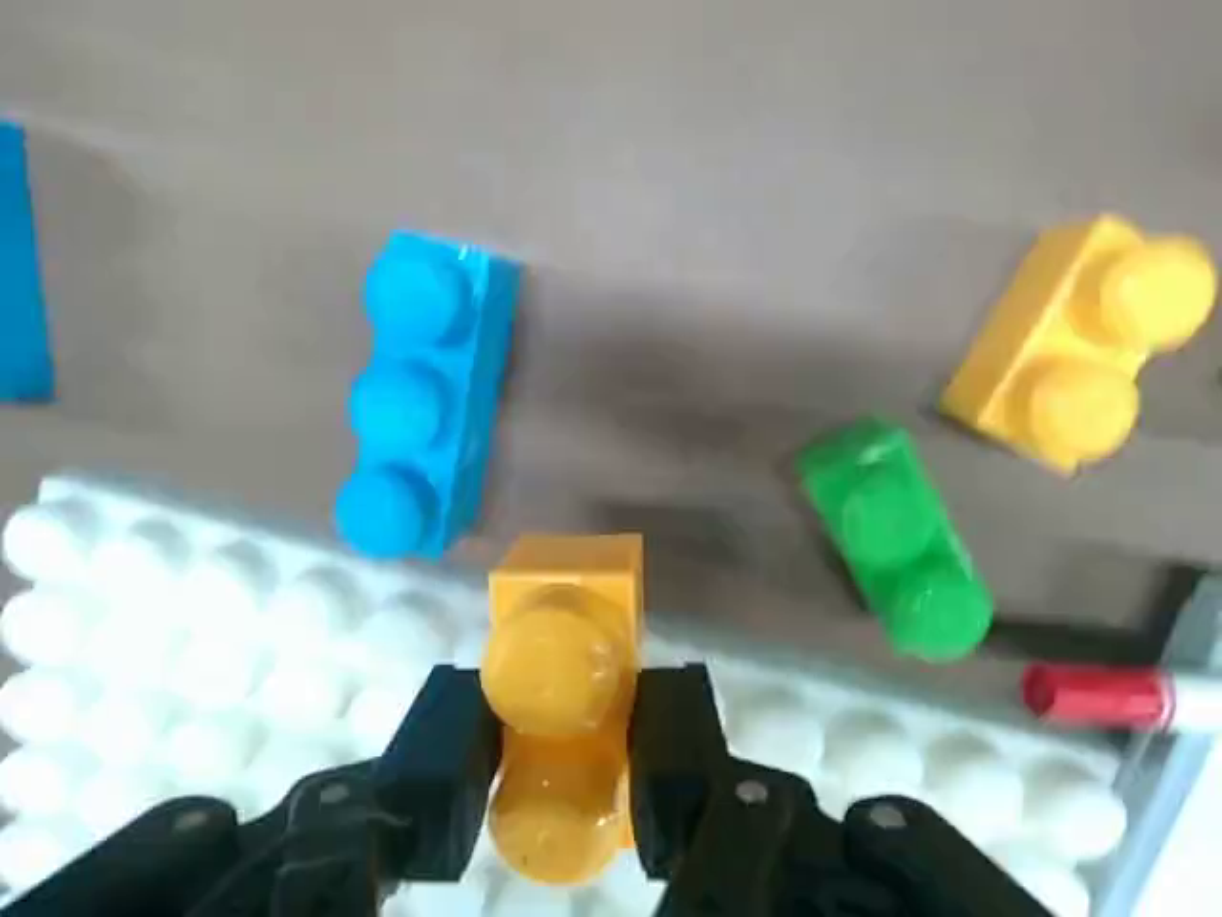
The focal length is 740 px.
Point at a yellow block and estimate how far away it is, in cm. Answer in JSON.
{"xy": [1100, 297], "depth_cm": 18.3}
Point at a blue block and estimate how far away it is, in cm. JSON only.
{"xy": [440, 297], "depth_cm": 19.5}
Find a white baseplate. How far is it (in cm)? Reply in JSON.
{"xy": [205, 654], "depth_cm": 24.8}
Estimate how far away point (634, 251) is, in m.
0.24
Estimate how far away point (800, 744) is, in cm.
23.0
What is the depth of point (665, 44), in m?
0.23
